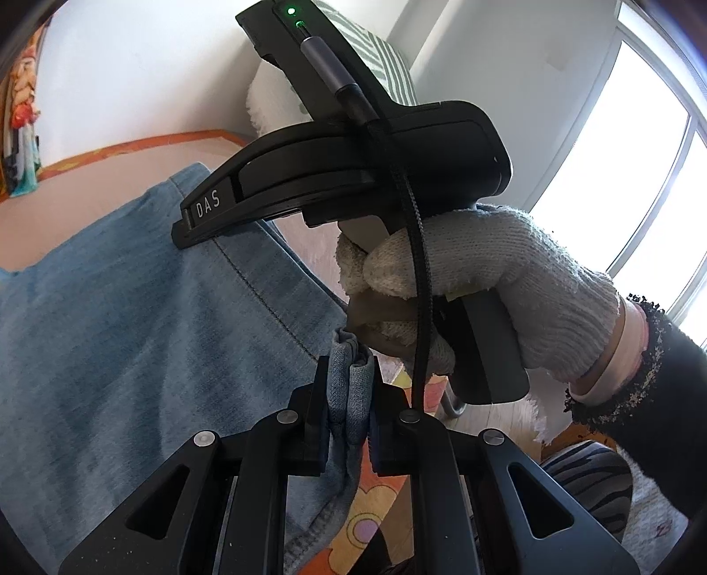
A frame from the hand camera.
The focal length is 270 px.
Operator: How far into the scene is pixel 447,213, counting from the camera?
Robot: 3.1 inches
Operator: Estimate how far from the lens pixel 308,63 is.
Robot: 2.6 inches
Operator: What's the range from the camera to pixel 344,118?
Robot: 2.5 inches
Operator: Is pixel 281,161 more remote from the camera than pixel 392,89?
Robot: No
